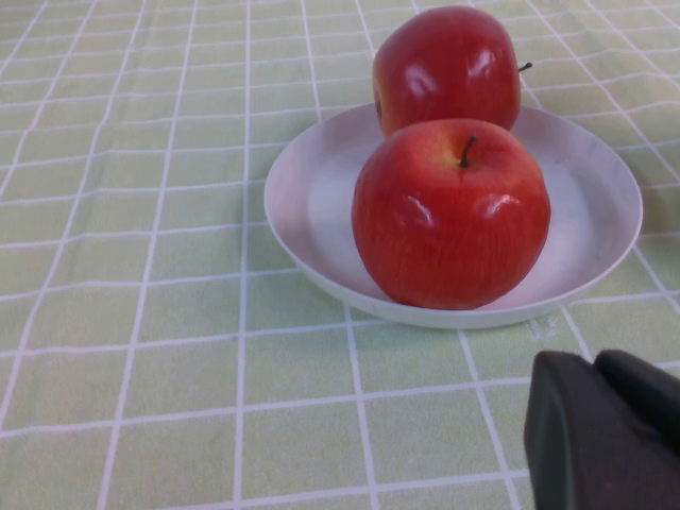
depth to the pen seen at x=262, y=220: can't see any pen
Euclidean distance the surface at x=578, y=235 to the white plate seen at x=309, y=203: 14 cm
